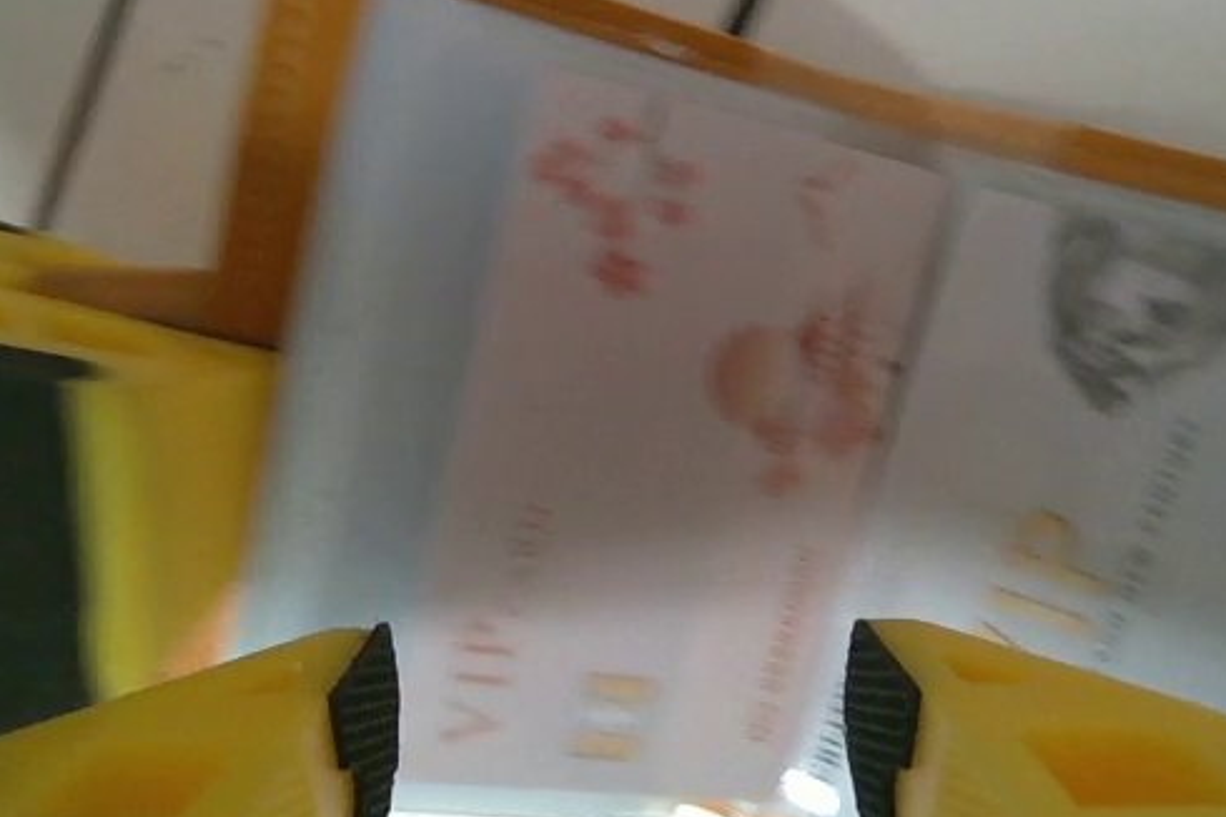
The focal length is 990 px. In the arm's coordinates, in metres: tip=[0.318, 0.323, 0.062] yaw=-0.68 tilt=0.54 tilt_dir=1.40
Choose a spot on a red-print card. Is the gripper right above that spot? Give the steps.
Red-print card: pixel (650, 452)
Going straight down, the gripper lands at: (687, 591)
Gap right in the image: about -0.004 m
Gap up in the image: about 0.017 m
Image right, in the arm's axes = (cos(yaw), sin(yaw)) = (cos(-0.68), sin(-0.68)) = (0.778, -0.629)
Image up, in the arm's axes = (-sin(yaw), cos(yaw)) = (0.629, 0.778)
Move = gap right * image right + gap up * image up = -0.004 * (0.778, -0.629) + 0.017 * (0.629, 0.778) = (0.008, 0.016) m
Target = tip + move = (0.318, 0.323) + (0.008, 0.016) = (0.326, 0.339) m
Length of the move = sqrt(0.008^2 + 0.016^2) = 0.018 m
Lined up (within 0.02 m)? 0.018 < 0.02, so yes
